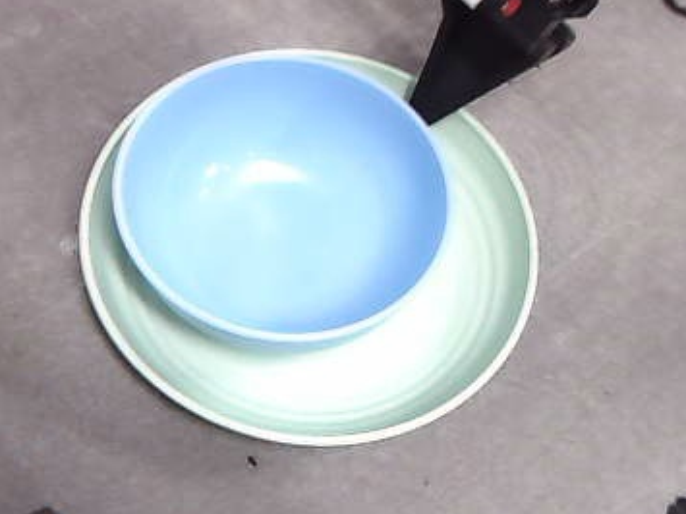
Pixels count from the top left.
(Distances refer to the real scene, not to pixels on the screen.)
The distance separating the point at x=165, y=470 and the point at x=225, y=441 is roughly 0.027 m.
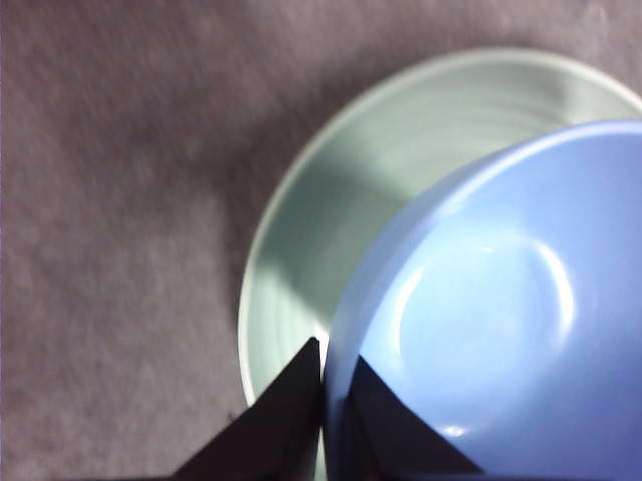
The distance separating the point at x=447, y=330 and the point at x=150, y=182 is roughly 0.125 m.
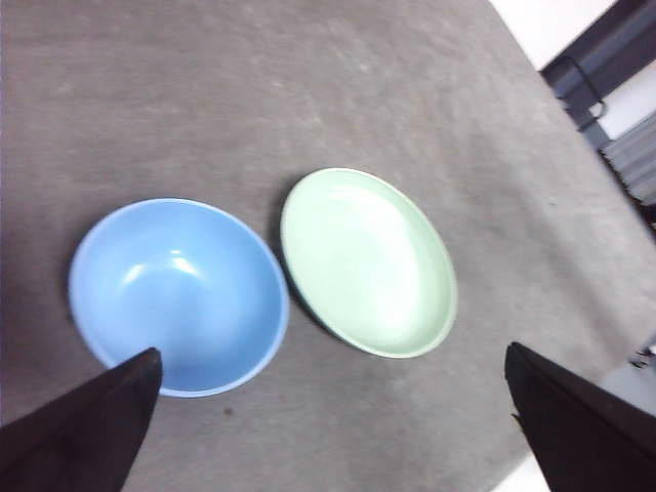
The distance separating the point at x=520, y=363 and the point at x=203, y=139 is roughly 0.388 m.
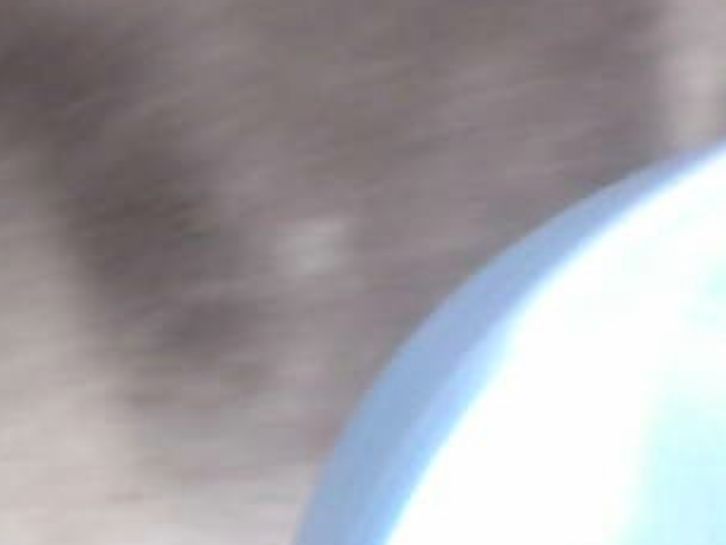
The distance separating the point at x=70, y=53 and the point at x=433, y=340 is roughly 0.110 m.
